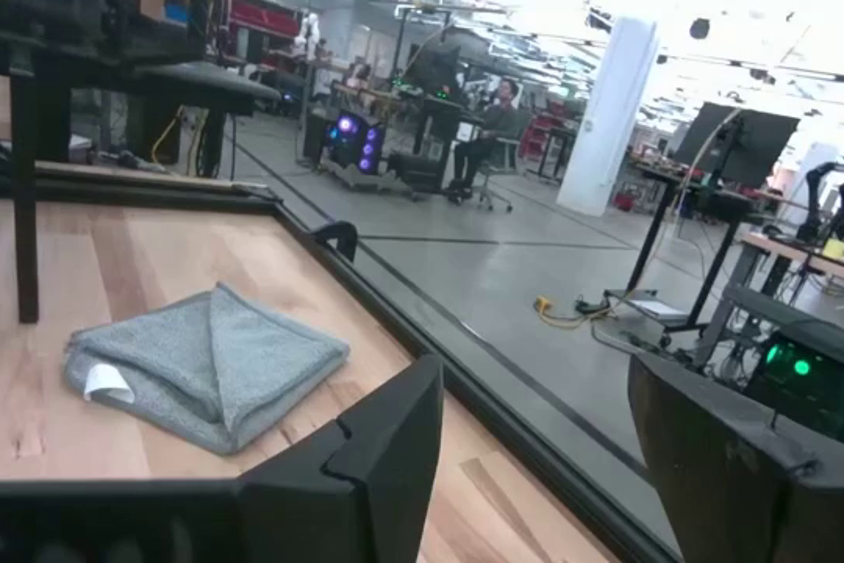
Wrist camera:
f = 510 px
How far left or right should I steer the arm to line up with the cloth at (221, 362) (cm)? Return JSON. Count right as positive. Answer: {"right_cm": -20.5}
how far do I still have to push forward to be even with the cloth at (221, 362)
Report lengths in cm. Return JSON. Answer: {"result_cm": 22.7}
